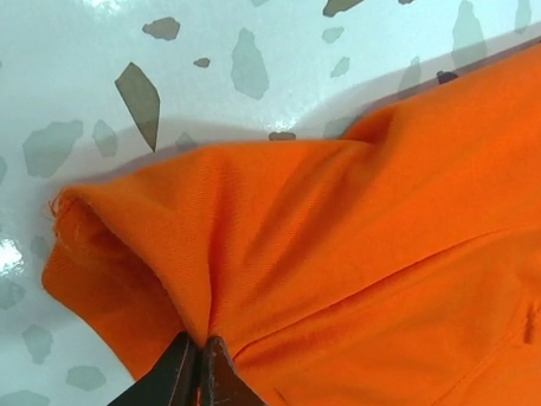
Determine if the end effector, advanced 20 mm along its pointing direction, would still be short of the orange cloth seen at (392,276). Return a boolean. True
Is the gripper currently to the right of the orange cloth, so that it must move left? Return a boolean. False
